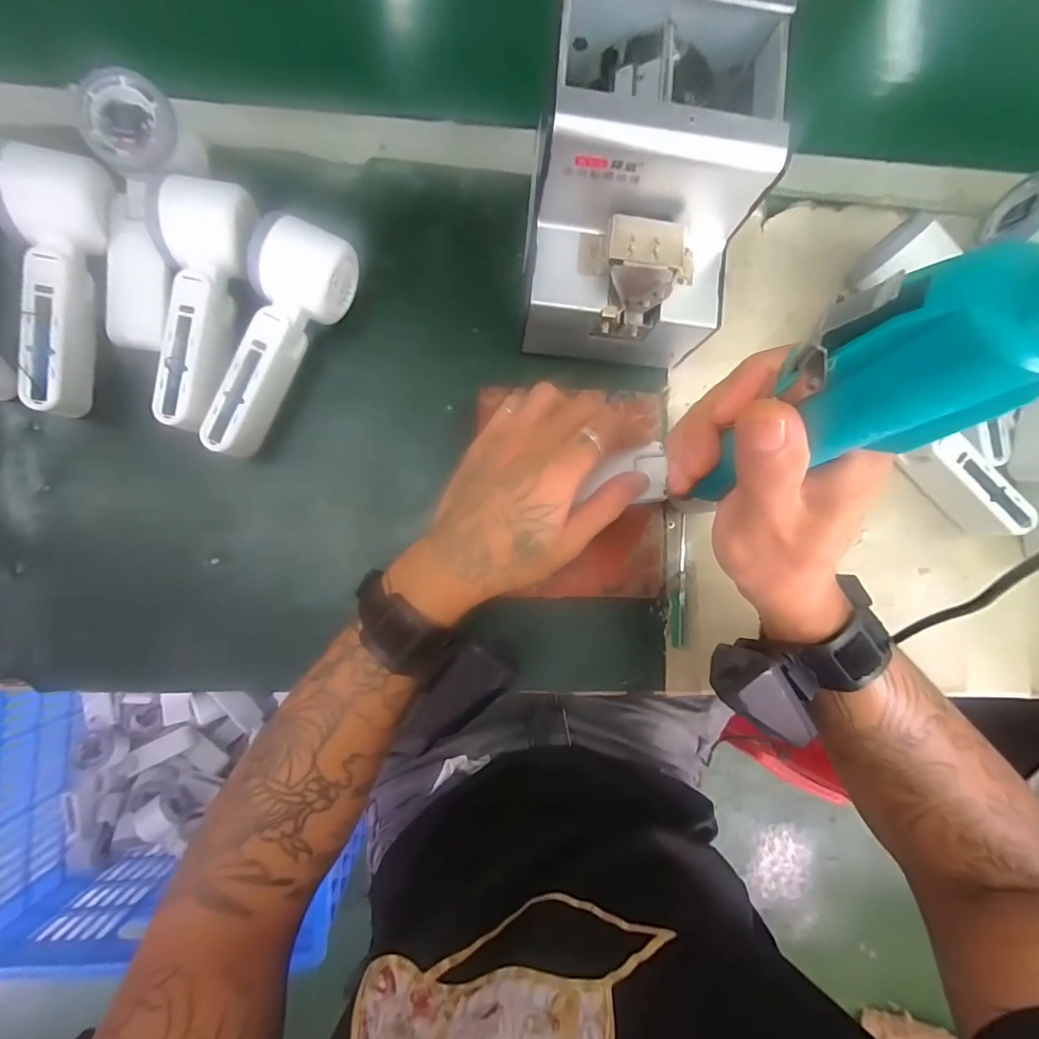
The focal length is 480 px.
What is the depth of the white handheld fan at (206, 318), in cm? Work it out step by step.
Opposite edges: (211, 179), (166, 425)
True span ≈ 16.6 cm
Span in pixels = √((211 - 166)² + (425 - 179)²) = 250 px
Depth = focal length · true span / span in pixels = 480 · 16.6 / 250 = 31.9 cm
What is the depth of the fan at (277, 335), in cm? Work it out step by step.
Opposite edges: (311, 223), (248, 457)
True span ≈ 16.6 cm
Span in pixels = √((311 - 248)² + (457 - 223)²) = 242 px
Depth = focal length · true span / span in pixels = 480 · 16.6 / 242 = 32.9 cm
